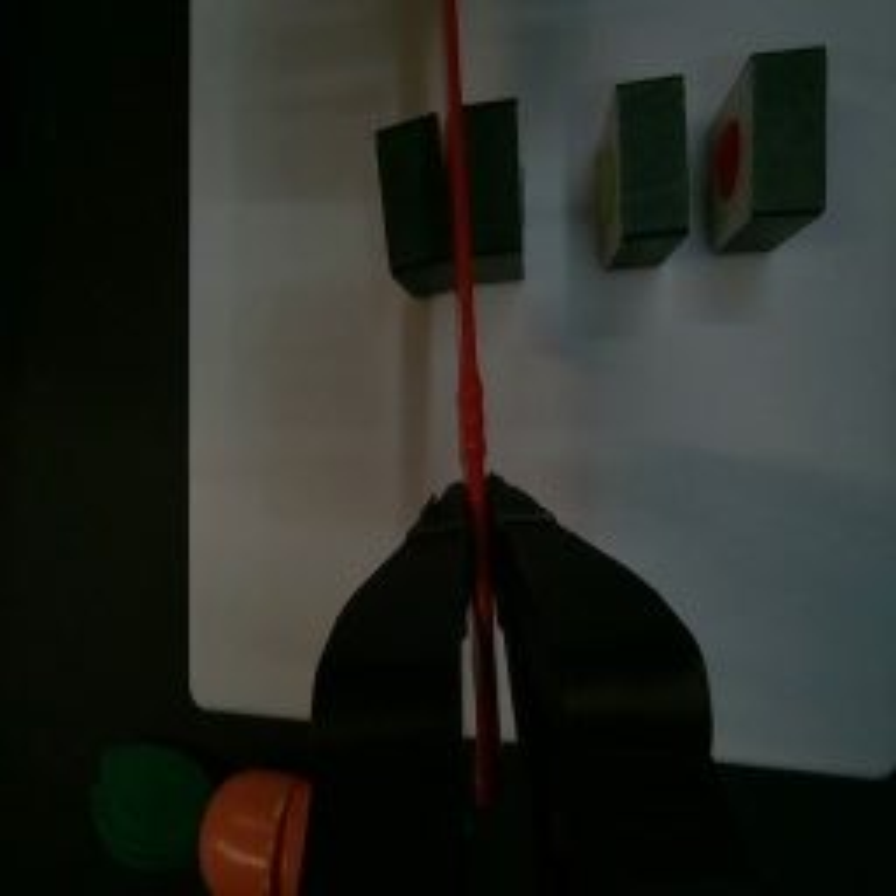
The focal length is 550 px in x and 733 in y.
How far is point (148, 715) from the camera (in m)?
0.23
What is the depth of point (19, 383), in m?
0.24
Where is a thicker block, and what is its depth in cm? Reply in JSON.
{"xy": [771, 131], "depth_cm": 16.2}
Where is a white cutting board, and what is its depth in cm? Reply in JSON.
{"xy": [722, 432], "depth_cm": 19.9}
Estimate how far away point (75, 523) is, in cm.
23.9
